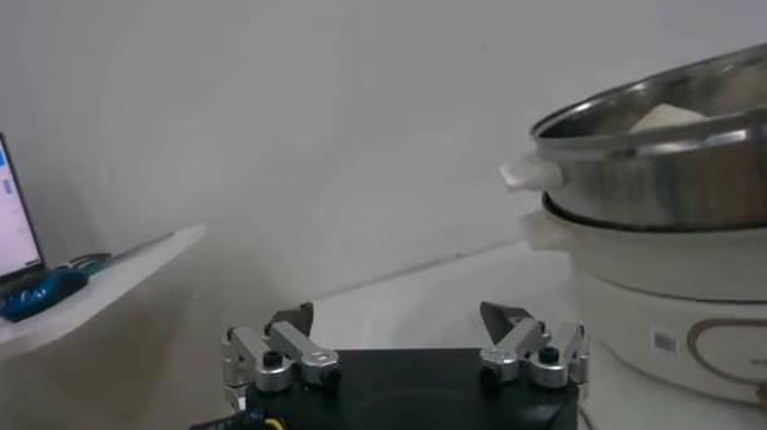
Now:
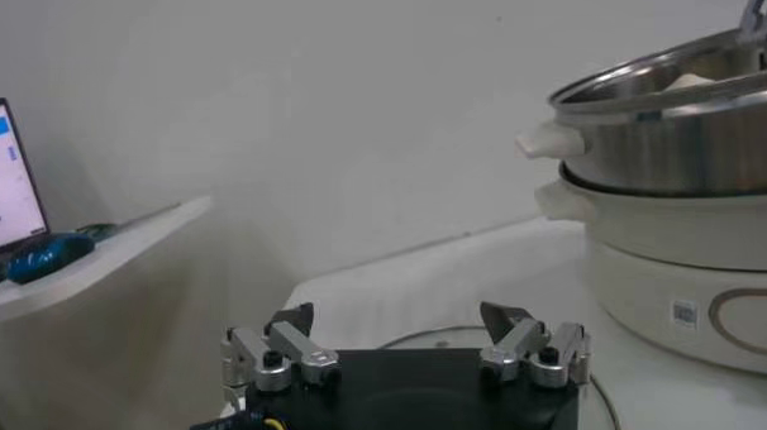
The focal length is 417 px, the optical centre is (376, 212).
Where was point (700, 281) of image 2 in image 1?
[679, 311]
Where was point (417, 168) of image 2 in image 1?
[408, 192]
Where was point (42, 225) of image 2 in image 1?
[36, 257]
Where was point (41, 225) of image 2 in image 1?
[35, 257]
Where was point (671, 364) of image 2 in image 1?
[656, 391]
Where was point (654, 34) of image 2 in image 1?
[635, 59]
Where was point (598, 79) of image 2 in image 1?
[577, 108]
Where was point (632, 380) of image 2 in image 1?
[618, 407]
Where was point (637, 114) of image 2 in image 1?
[612, 151]
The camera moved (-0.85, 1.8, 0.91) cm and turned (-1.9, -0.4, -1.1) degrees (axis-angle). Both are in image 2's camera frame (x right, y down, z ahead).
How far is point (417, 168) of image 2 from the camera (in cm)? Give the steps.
In image 1: (408, 192)
Lens distortion: small
Corrected for the turn = (408, 192) rotated by (1.9, 0.4, 1.1) degrees = (412, 179)
Parallax in y = 179 - 168 = 11 px
Pixels from centre = 179 - 212 = -33 px
Depth = (focal length * move down - pixels from centre * move ahead) / parallax = (417 * 1.8 - (-33) * 0.91) / 11 = (750.6 - (-30.03)) / 11 = 780.63 / 11 = 71.0 cm
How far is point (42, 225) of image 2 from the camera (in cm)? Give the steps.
In image 1: (36, 257)
Lens distortion: small
Corrected for the turn = (36, 257) rotated by (1.9, 0.4, 1.1) degrees = (41, 236)
Parallax in y = 236 - 225 = 11 px
Pixels from centre = 236 - 212 = 24 px
Depth = (focal length * move down - pixels from centre * move ahead) / parallax = (417 * 1.8 - 24 * 0.91) / 11 = (750.6 - 21.84) / 11 = 728.76 / 11 = 66.3 cm
